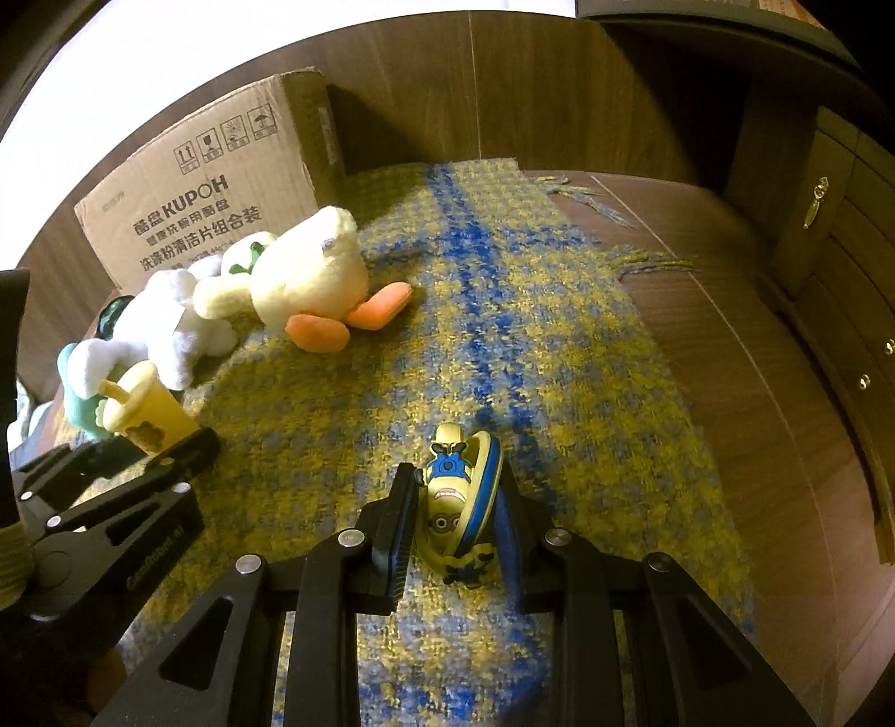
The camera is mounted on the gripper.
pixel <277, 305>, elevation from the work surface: 47 mm
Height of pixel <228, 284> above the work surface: 57 mm
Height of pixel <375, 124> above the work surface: 73 mm
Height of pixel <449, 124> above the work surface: 61 mm
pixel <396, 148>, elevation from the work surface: 38 mm
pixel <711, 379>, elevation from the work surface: 0 mm
